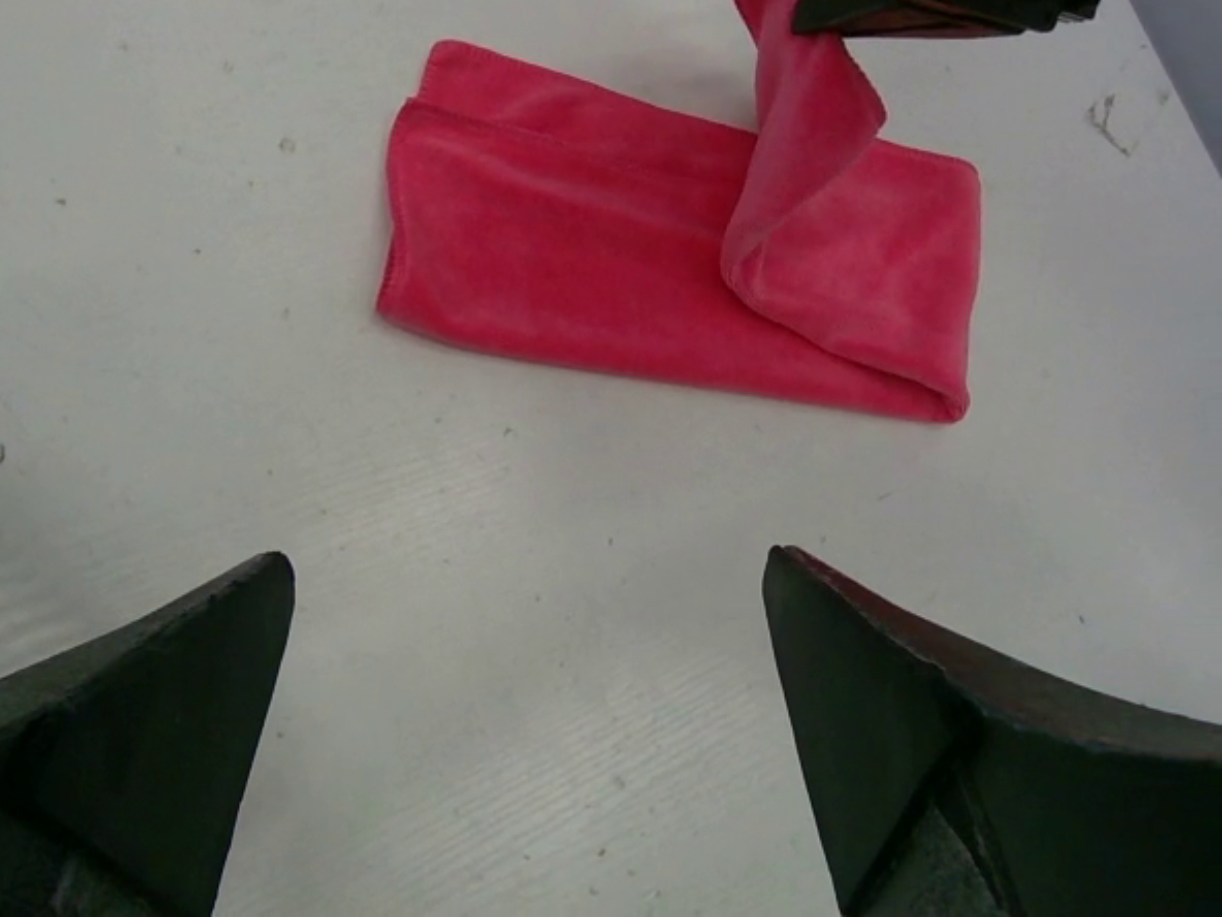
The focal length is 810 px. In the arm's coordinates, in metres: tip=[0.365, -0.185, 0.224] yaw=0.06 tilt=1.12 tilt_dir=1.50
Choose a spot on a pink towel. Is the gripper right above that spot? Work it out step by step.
Pink towel: pixel (587, 226)
Spot straight below the gripper: (414, 607)
Error right in the picture: about 0.074 m
Error up in the picture: about 0.188 m
Picture right, in the arm's axes = (cos(yaw), sin(yaw)) = (cos(0.06), sin(0.06)) = (0.998, 0.060)
Picture up, in the arm's axes = (-sin(yaw), cos(yaw)) = (-0.060, 0.998)
Move = error right * picture right + error up * picture up = 0.074 * (0.998, 0.060) + 0.188 * (-0.060, 0.998) = (0.063, 0.192) m
Target = tip + move = (0.365, -0.185) + (0.063, 0.192) = (0.428, 0.007) m
Length of the move = sqrt(0.063^2 + 0.192^2) = 0.202 m
Lined up (within 0.02 m)? 0.202 >= 0.02, so no
